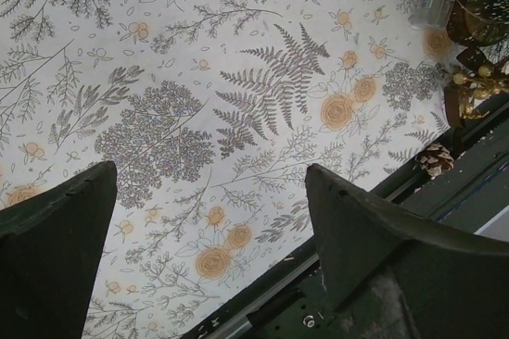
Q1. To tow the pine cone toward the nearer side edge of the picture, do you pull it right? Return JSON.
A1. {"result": "yes"}

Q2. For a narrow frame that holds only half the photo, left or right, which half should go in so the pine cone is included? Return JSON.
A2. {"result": "right"}

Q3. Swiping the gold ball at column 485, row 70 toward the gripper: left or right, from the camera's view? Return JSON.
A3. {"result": "left"}

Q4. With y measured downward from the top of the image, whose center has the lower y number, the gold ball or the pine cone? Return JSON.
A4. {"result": "the gold ball"}

